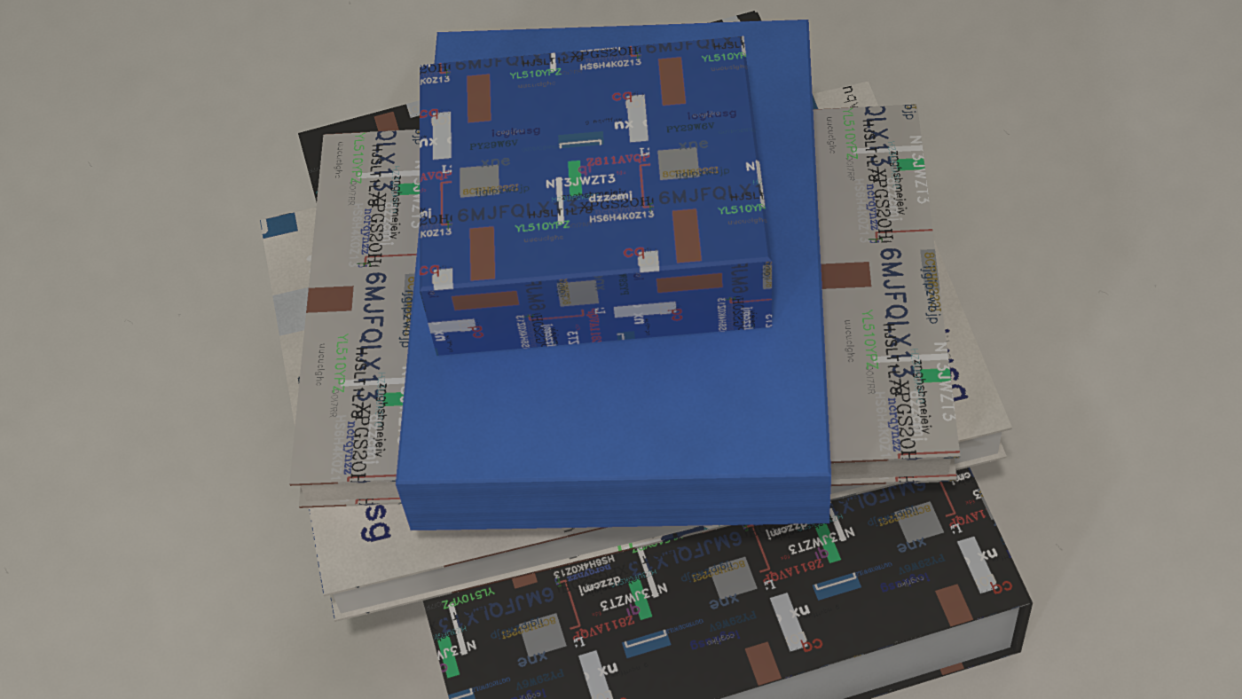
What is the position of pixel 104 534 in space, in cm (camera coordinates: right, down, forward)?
(-15.4, 5.5, 58.5)

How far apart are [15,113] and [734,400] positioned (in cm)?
31.9

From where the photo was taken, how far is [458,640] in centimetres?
52.2

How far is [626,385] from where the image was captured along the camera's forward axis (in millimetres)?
498

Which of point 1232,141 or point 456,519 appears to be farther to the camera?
point 1232,141

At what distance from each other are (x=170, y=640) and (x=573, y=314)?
0.542ft

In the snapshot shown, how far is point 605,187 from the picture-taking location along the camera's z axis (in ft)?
1.624

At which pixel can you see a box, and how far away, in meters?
[591,197], 0.494 meters

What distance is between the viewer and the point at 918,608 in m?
0.518

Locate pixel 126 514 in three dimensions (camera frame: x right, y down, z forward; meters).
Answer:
(-0.149, 0.049, 0.588)

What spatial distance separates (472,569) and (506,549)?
0.013 m

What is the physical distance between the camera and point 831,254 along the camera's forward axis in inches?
21.58

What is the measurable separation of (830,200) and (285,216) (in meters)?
0.163

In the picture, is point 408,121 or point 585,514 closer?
point 585,514

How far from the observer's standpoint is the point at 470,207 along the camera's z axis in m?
0.495

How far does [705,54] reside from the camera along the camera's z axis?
518mm

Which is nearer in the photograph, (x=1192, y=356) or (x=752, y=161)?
(x=752, y=161)

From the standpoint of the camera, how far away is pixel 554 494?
1.608 feet
